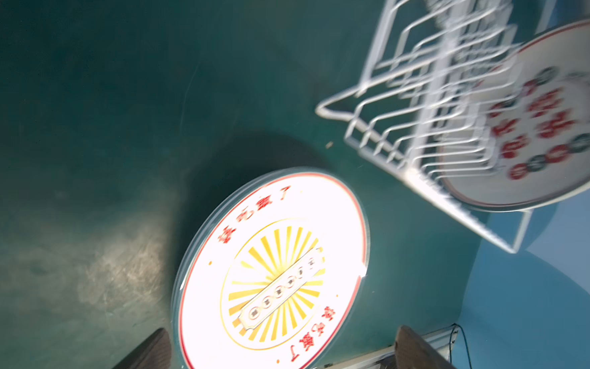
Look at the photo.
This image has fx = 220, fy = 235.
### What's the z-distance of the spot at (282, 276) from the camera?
About 0.205 metres.

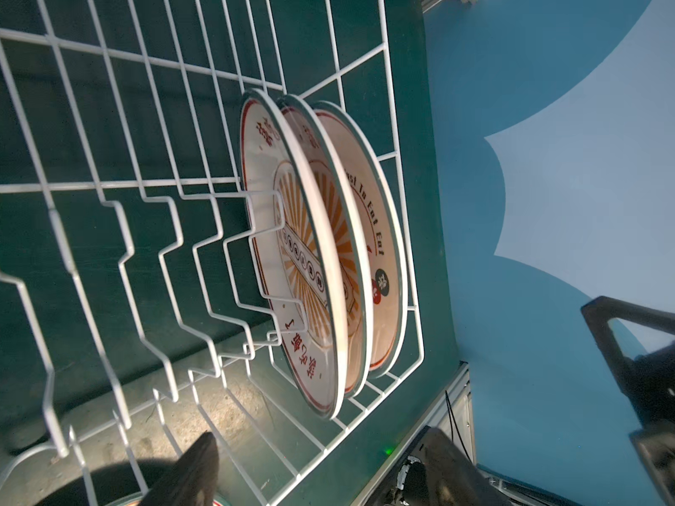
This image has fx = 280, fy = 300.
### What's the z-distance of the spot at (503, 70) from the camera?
About 0.536 metres.

